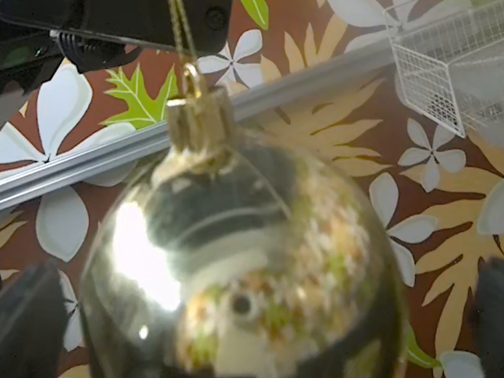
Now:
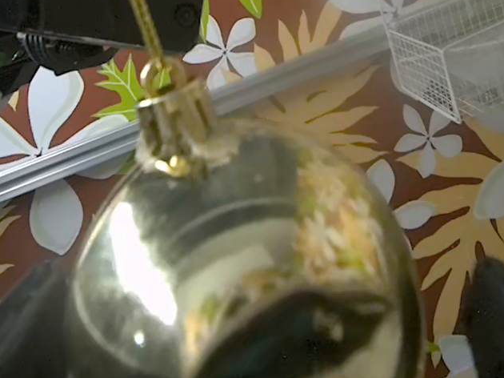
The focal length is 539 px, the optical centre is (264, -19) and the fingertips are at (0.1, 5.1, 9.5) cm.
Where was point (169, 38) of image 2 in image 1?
[200, 40]
